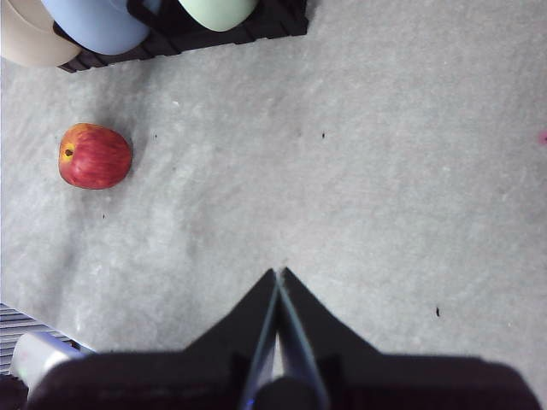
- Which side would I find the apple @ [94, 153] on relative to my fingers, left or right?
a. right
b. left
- b.
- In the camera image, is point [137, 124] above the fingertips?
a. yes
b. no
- a.
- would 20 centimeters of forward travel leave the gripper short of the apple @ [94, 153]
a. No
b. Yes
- b.
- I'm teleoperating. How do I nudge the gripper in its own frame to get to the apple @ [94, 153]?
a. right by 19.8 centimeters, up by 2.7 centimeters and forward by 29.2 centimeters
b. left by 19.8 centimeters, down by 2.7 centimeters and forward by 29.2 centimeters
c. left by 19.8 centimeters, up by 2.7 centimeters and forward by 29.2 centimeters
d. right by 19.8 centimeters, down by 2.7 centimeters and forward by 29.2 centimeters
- b.
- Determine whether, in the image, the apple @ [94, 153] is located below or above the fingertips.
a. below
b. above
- b.
